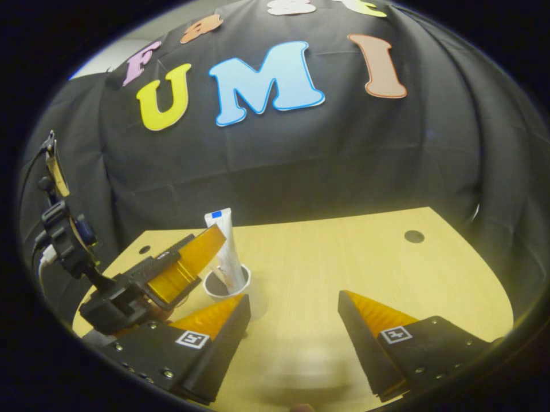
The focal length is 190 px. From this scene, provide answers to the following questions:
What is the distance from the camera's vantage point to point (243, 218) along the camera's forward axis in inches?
26.12

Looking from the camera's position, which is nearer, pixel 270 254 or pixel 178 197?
pixel 270 254

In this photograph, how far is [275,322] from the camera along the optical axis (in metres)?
0.25

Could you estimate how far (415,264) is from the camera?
0.913ft

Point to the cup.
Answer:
(213,290)

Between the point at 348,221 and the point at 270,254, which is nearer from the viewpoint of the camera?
the point at 270,254

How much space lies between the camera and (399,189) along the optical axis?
1.636ft

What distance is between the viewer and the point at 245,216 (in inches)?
25.85

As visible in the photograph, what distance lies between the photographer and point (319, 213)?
0.59 metres

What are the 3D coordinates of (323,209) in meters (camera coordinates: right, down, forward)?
(0.157, 0.013, 0.585)

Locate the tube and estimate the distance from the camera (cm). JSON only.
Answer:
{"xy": [226, 249], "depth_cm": 24.9}

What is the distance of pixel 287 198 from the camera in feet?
1.95

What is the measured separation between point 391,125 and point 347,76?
0.704ft

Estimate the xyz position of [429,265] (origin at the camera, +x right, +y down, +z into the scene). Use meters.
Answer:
(0.314, 0.138, 0.260)

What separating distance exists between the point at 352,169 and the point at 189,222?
2.205 feet

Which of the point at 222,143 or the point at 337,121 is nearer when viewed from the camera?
the point at 337,121

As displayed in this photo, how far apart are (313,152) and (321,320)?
1.565ft

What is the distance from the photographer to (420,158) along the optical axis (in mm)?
435

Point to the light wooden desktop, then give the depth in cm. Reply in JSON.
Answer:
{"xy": [325, 257], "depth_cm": 38.2}

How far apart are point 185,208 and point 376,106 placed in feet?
2.63
